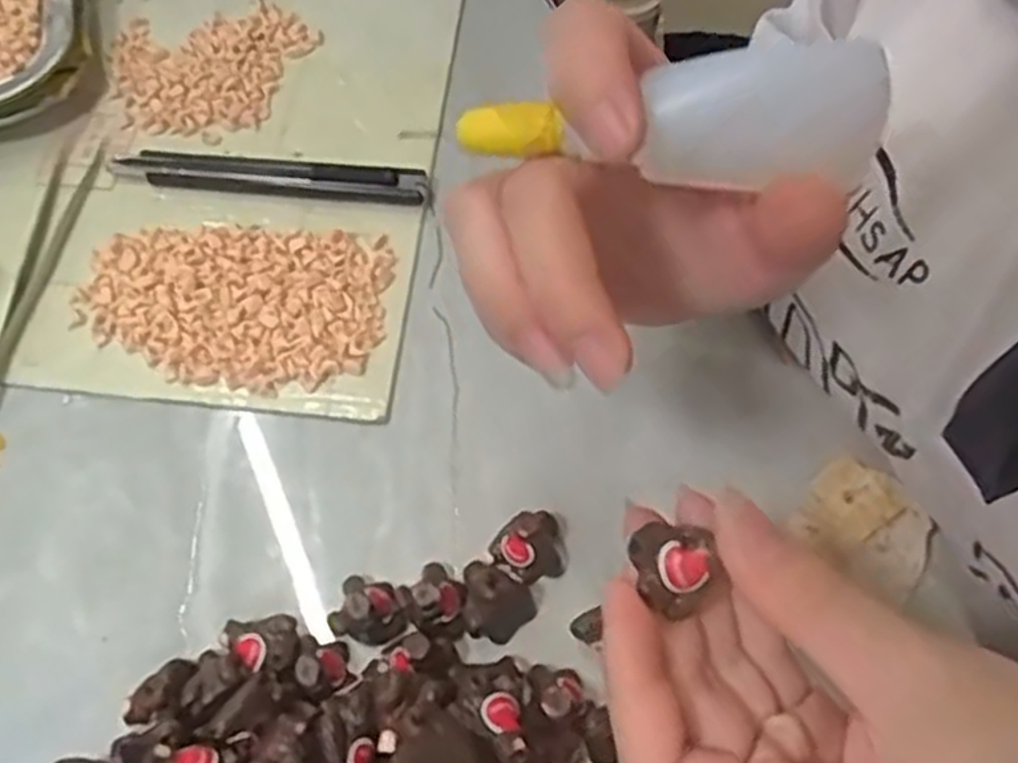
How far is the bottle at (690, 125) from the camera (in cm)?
20.0
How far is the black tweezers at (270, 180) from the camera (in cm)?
38.2
